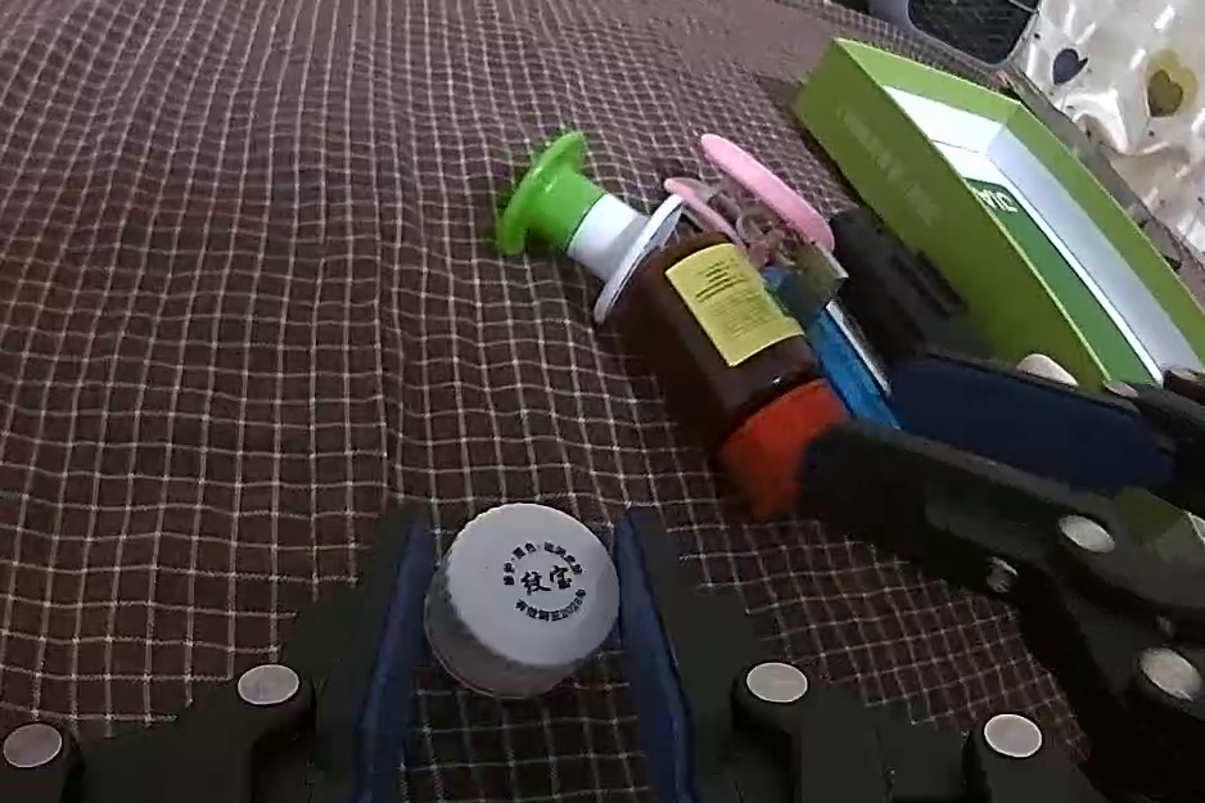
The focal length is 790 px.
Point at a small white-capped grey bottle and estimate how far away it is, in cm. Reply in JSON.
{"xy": [522, 613], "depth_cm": 10.7}
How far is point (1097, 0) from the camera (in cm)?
56.3
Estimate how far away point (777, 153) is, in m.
0.27
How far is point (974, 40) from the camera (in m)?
0.42
